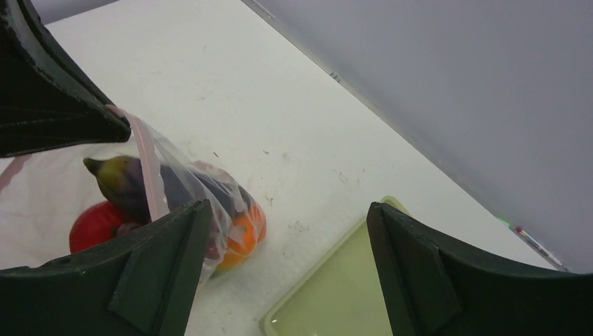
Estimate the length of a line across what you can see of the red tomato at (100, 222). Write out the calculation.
Physical size ≈ 5.5 cm
Edges: (69, 238), (122, 212)
Size in pixels = √((122 − 69)² + (238 − 212)²) = 59 px
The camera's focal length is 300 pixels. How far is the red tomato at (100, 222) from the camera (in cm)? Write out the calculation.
Distance from the camera = focal length × physical size ÷ size in pixels = 300 × 5.5 ÷ 59 = 28.0 cm
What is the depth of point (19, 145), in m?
0.173
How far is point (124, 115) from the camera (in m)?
0.210
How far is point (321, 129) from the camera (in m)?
0.643
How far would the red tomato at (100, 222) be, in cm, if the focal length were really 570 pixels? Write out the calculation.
Distance from the camera = focal length × physical size ÷ size in pixels = 570 × 5.5 ÷ 59 = 53.1 cm
